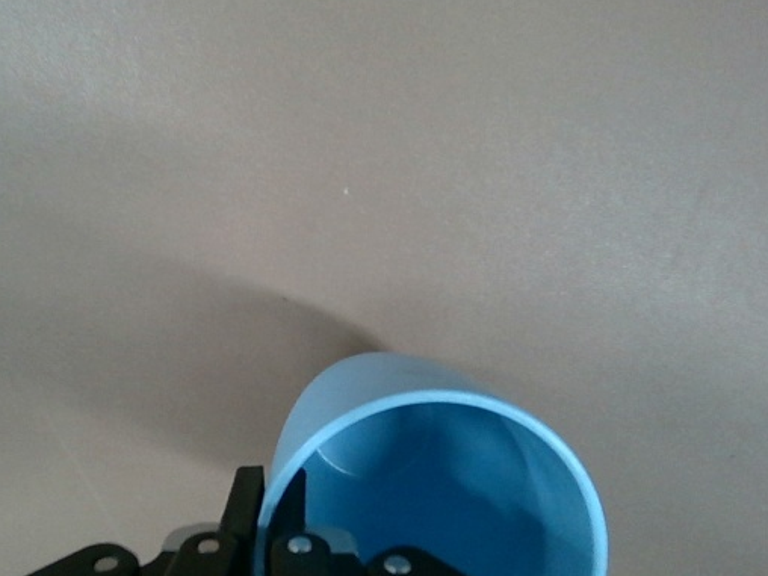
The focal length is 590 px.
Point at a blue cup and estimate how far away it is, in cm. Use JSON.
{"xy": [436, 517], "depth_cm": 19.8}
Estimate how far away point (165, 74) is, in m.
0.21
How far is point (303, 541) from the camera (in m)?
0.12
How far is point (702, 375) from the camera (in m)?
0.22
